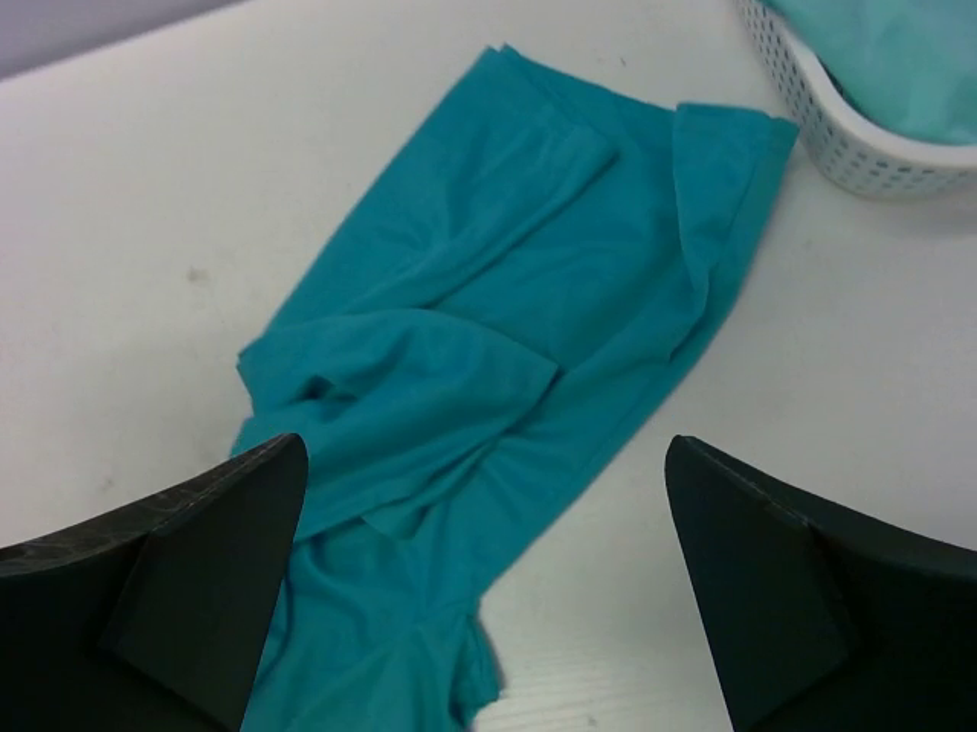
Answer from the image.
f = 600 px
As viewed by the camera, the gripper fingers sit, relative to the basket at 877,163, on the left.
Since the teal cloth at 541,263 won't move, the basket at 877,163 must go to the left in the image to meet it.
